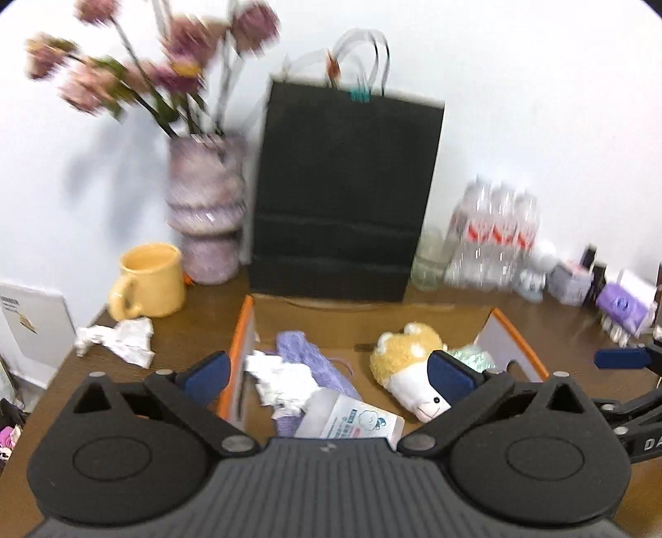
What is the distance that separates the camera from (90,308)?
24.95 inches

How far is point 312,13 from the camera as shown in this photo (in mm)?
384

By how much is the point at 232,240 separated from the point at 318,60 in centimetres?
33.2

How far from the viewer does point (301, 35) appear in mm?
405

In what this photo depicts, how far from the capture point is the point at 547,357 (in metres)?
0.42

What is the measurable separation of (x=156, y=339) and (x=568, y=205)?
0.87 metres

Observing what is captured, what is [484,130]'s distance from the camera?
19.50 inches

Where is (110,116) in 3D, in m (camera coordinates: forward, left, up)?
(0.437, 0.436, 0.319)

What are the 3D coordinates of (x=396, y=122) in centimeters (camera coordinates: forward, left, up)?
(39.3, -9.3, 21.9)

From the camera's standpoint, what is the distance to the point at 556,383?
0.242 feet

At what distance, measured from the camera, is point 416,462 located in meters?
0.05

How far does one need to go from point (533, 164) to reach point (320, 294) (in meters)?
0.53

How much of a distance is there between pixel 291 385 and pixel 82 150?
0.64 metres

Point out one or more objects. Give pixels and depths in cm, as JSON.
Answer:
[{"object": "cardboard box", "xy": [242, 331], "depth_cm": 29.5}, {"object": "purple pouch", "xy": [310, 361], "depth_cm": 32.8}]

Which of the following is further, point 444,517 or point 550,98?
point 550,98

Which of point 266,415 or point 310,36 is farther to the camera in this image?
point 310,36

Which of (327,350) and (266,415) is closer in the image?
(266,415)

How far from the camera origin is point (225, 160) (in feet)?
1.33
